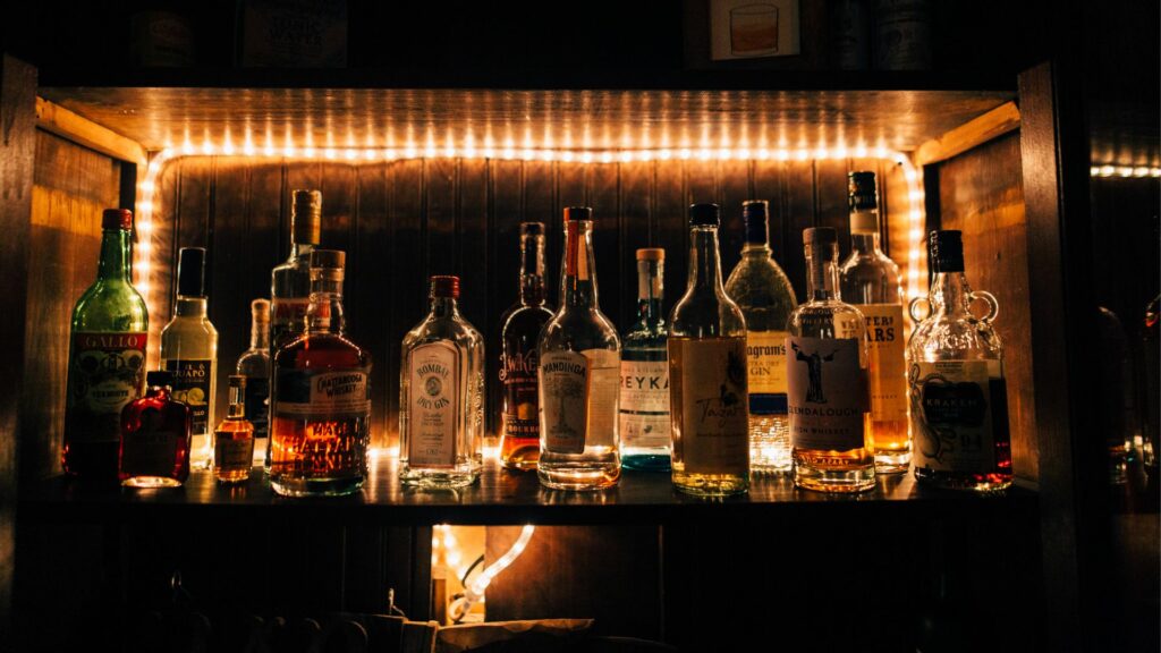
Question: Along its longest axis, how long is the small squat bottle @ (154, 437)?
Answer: The longest measurement of the small squat bottle @ (154, 437) is around 119mm.

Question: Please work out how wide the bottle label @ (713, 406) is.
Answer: Side to side, the width of the bottle label @ (713, 406) is about 65mm.

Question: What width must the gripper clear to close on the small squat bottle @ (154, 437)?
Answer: To fit around the small squat bottle @ (154, 437), the fingers should spread 70mm.

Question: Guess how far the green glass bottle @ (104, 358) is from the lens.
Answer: The picture puts the green glass bottle @ (104, 358) at a depth of 812mm.

